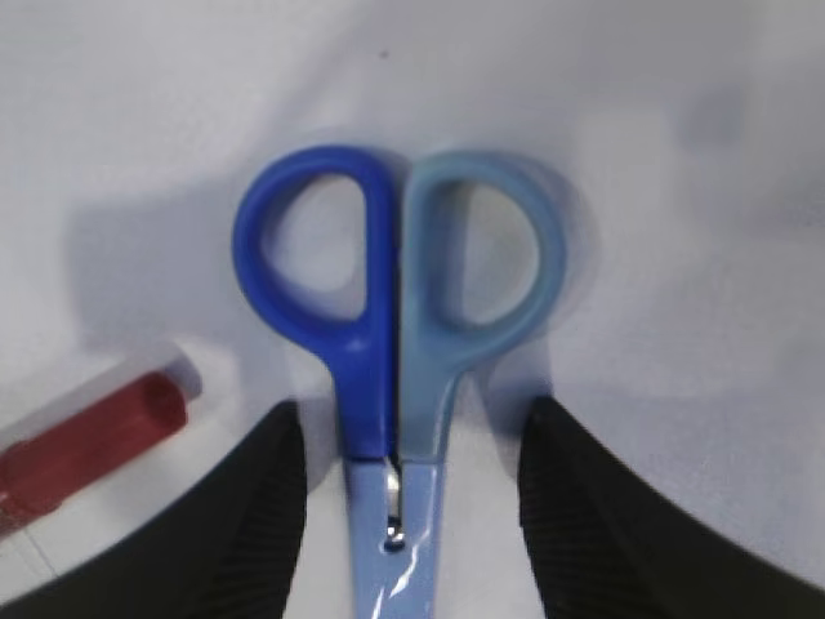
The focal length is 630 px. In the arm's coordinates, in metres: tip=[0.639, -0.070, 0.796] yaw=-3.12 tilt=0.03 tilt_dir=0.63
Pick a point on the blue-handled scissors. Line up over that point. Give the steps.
Blue-handled scissors: pixel (397, 311)
Spot straight below the gripper: (409, 418)
Offset right in the image ≈ -0.001 m
Offset up in the image ≈ 0.026 m
Image right, in the arm's axes = (cos(yaw), sin(yaw)) = (cos(-3.12), sin(-3.12)) = (-1.000, -0.022)
Image up, in the arm's axes = (-sin(yaw), cos(yaw)) = (0.022, -1.000)
Move = offset right × image right + offset up × image up = -0.001 × (-1.000, -0.022) + 0.026 × (0.022, -1.000) = (0.002, -0.026) m
Target = tip + move = (0.639, -0.070) + (0.002, -0.026) = (0.641, -0.096) m
Distance to move = √(0.002² + (-0.026)²) = 0.026 m
Lined up before moving (within 0.02 m)? 0.026 ≥ 0.02, so no
